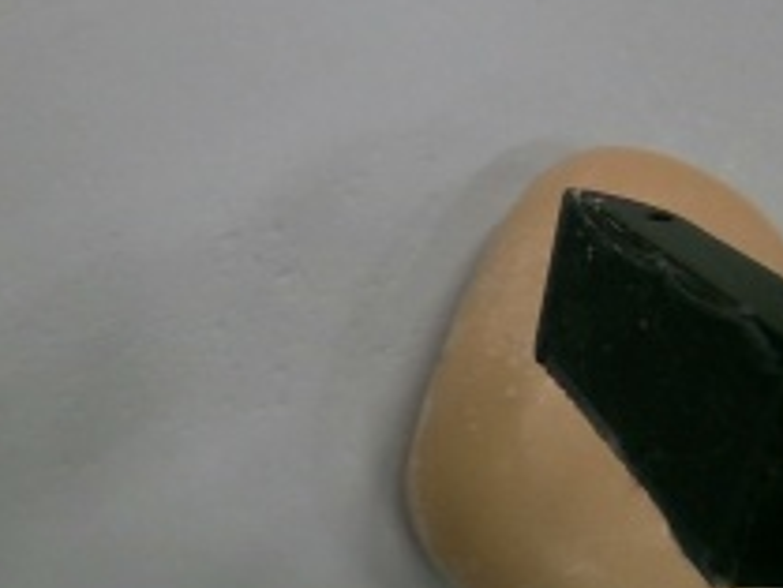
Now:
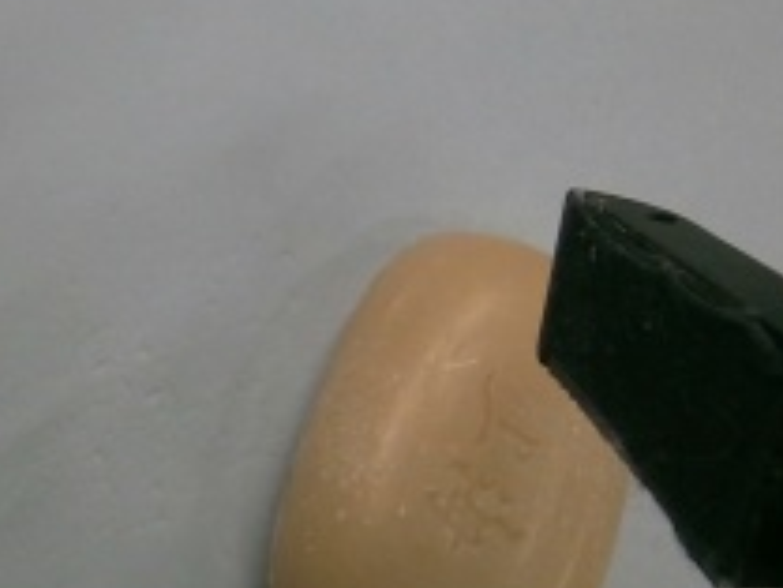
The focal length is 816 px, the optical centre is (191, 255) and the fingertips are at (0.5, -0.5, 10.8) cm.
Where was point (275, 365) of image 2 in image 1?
[413, 263]
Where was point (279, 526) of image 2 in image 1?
[425, 411]
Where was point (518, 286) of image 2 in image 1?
[692, 201]
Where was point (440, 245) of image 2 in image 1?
[599, 161]
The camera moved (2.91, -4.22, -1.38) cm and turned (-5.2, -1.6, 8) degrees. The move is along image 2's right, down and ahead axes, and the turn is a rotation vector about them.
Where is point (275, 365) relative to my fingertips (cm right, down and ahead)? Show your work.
In image 1: (413, 263)
Lens distortion: small
With the camera's turn undone = (413, 263) rotated by (5.2, 1.6, -8) degrees = (433, 156)
Disparity in y = 156 - 365 = -209 px
Pixels from centre = 156 - 255 = -99 px
Depth = (focal length * move down - pixels from centre * move ahead) / disparity = (816 * (-4.22) - (-99) * (-1.38)) / (-209) = (-3443.52 - 136.62) / (-209) = -3580.14 / (-209) = 17.1 cm
Right of the camera = (x - centre x) * depth / focal length = (275 - 191) * 17.1 / 816 = 1.8 cm
Down from the camera = (y - centre y) * depth / focal length = (365 - 255) * 17.1 / 816 = 2.3 cm
From the fingertips = (right, down, depth) - fingertips = (1.8, 2.3, 17.1) - (0.5, -0.5, 10.8) = (1.3, 2.8, 6.3) cm
Between the fingers? no
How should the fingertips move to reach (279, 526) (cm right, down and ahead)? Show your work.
In image 1: (425, 411)
Lens distortion: small
With the camera's turn undone = (425, 411) rotated by (5.2, 1.6, -8) degrees = (461, 301)
Disparity in y = 301 - 526 = -225 px
Pixels from centre = 301 - 255 = 46 px
Depth = (focal length * move down - pixels from centre * move ahead) / disparity = (816 * (-4.22) - 46 * (-1.38)) / (-225) = (-3443.52 - (-63.48)) / (-225) = -3380.04 / (-225) = 15.0 cm
Right of the camera = (x - centre x) * depth / focal length = (279 - 191) * 15.0 / 816 = 1.6 cm
Down from the camera = (y - centre y) * depth / focal length = (526 - 255) * 15.0 / 816 = 5.0 cm
From the fingertips = (right, down, depth) - fingertips = (1.6, 5.0, 15.0) - (0.5, -0.5, 10.8) = (1.1, 5.5, 4.2) cm
Between the fingers? no
